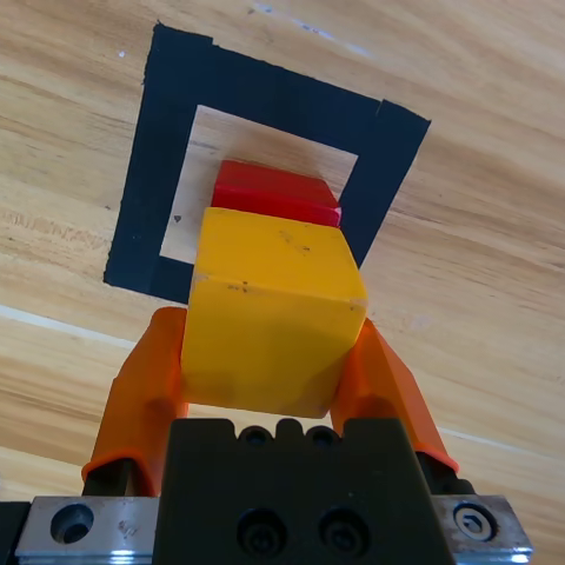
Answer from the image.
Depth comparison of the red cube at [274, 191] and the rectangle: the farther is the rectangle.
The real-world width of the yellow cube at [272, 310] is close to 41 millimetres.
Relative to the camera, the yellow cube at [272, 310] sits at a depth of 107 millimetres.
